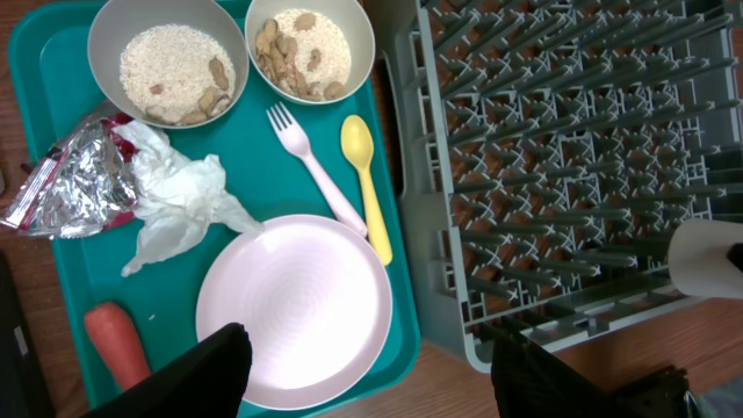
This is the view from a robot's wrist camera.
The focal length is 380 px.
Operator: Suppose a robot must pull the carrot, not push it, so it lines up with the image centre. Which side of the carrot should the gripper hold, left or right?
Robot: right
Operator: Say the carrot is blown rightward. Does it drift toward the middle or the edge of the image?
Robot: the middle
